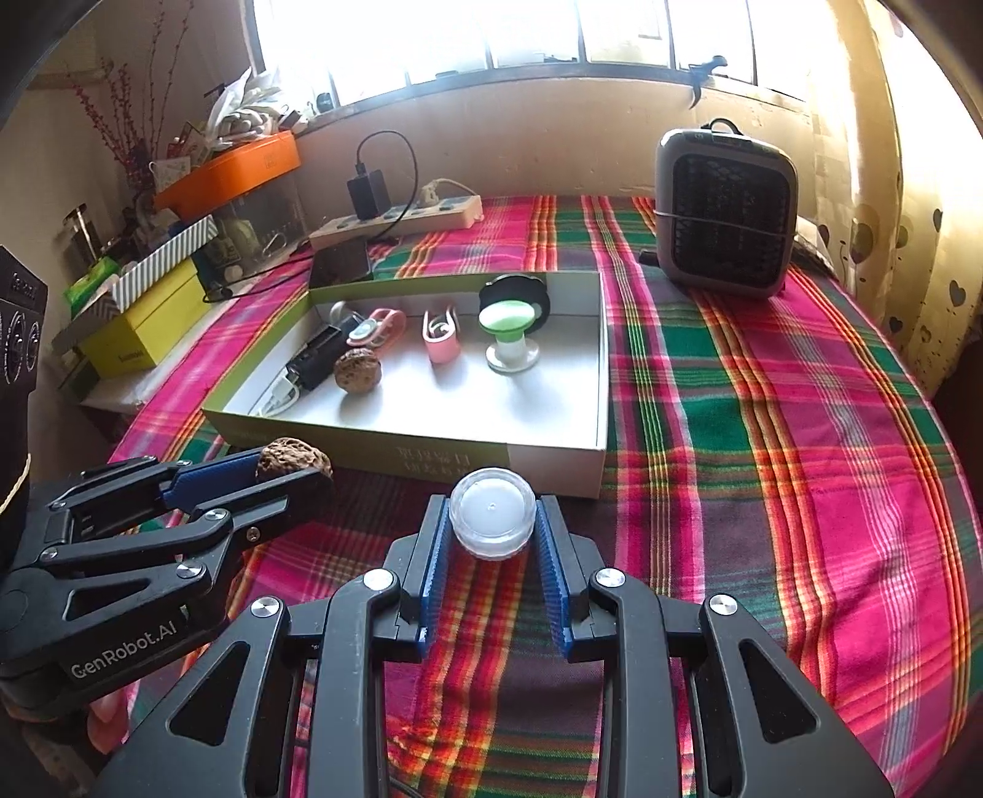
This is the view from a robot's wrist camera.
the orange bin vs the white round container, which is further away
the orange bin
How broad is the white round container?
2.6 cm
